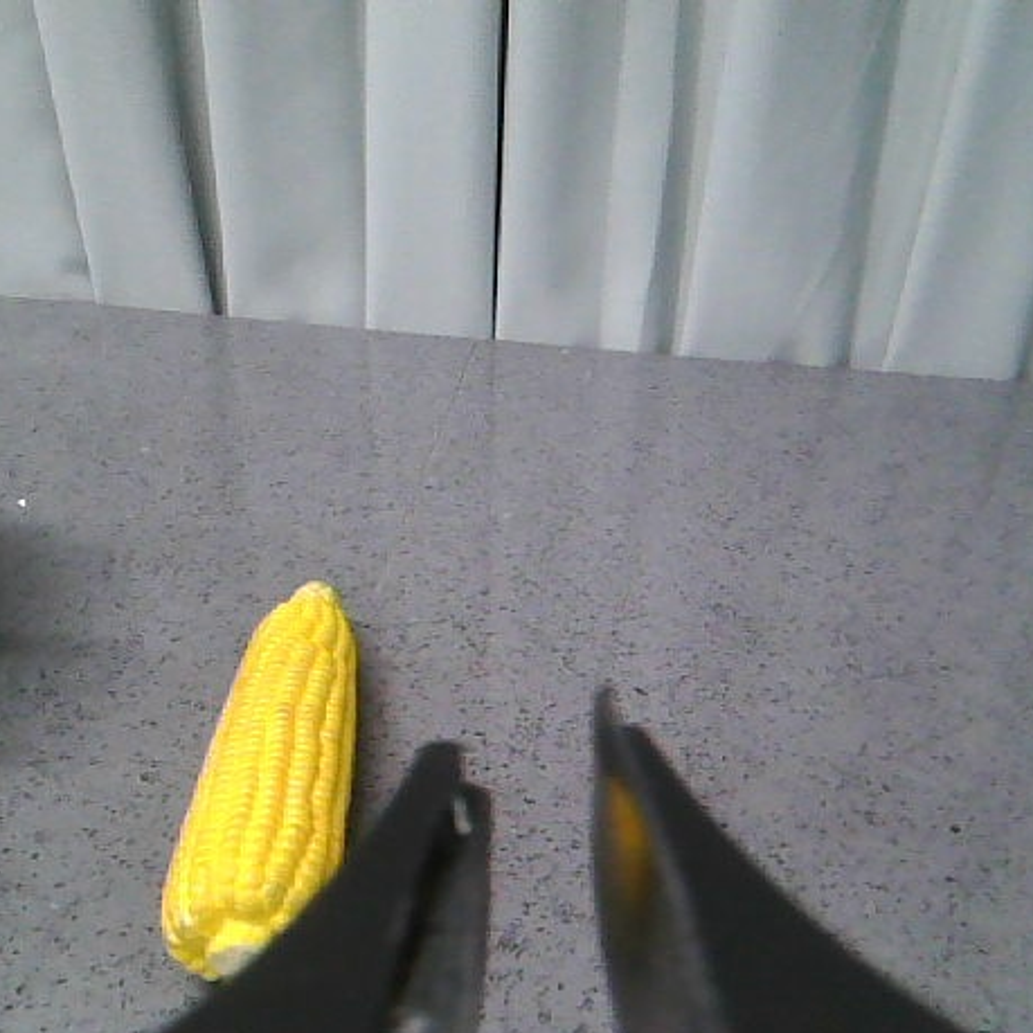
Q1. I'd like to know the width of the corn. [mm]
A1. I'd put it at 48mm.

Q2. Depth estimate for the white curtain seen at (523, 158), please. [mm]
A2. It's roughly 704mm from the lens.

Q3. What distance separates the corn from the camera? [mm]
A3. Somewhere near 344mm.

